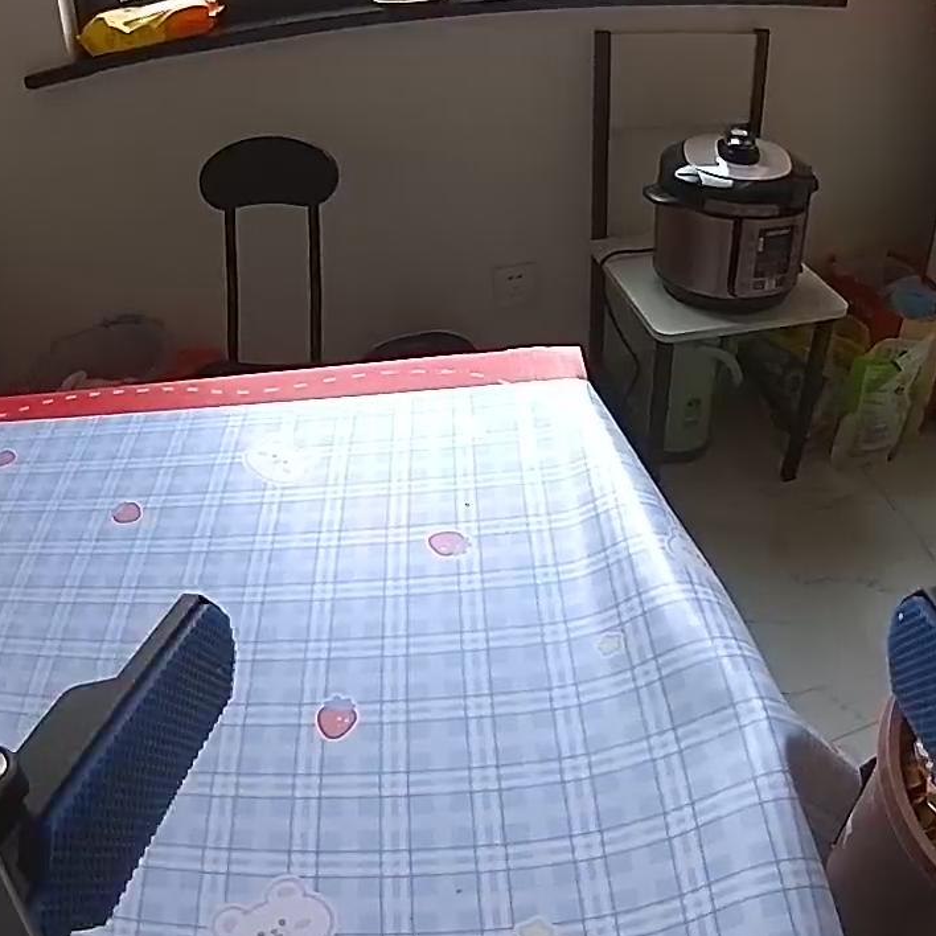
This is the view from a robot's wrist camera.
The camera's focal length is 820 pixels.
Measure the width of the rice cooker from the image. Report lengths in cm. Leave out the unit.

26.3

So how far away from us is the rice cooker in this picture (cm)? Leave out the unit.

127.2

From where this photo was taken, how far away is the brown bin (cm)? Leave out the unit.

41.4

